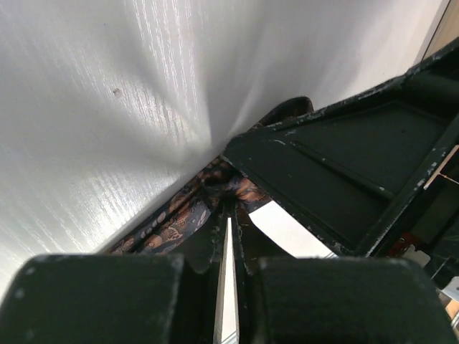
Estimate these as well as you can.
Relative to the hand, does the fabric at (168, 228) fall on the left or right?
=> left
